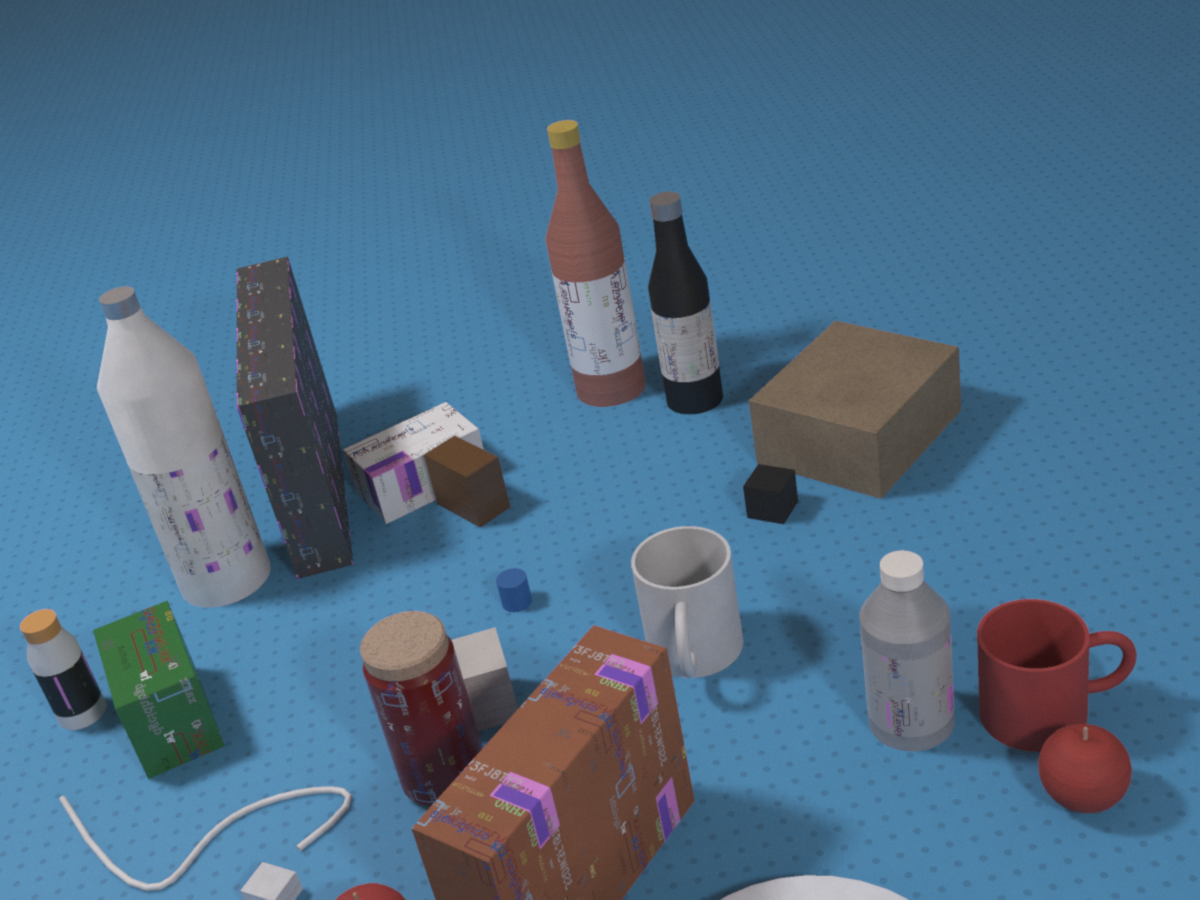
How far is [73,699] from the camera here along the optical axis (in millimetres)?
1278

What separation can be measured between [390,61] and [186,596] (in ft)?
4.884

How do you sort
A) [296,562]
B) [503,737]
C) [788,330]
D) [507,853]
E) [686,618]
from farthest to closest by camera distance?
[788,330]
[296,562]
[686,618]
[503,737]
[507,853]

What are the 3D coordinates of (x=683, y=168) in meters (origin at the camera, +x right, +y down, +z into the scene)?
(0.115, -0.388, 2.065)

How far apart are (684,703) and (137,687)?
439mm

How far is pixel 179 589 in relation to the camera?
1.427 m

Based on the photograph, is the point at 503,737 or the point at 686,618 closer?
the point at 503,737

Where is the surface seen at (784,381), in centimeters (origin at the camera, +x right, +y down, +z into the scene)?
(17.7, -6.6, 143.3)

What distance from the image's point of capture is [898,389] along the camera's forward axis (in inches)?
54.71

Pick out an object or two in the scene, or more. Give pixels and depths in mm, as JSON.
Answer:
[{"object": "mug", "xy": [691, 610], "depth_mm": 1183}, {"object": "cylinder", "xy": [514, 590], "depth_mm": 1316}]

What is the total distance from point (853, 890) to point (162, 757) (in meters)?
0.574

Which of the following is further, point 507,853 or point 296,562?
point 296,562

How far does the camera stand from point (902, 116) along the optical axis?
2090mm

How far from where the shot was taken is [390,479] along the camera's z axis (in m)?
1.455

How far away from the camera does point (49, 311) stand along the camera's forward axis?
6.611ft

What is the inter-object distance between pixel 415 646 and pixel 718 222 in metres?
0.974

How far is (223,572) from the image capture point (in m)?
1.389

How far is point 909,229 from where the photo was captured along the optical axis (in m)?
1.809
